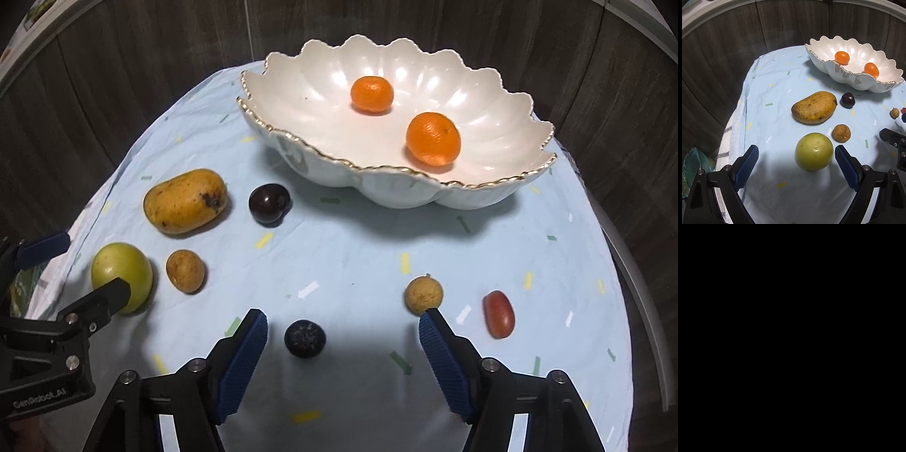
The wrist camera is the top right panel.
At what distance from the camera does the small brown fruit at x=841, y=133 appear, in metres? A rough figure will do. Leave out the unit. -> 0.13
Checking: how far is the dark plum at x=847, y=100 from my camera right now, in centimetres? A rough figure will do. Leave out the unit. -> 17
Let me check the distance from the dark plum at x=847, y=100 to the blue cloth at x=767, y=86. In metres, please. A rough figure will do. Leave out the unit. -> 0.18
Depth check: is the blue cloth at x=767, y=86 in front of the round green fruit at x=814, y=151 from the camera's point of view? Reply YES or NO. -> NO
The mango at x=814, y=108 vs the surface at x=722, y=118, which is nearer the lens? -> mango at x=814, y=108
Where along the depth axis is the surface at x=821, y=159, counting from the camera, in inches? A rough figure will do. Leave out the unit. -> 4
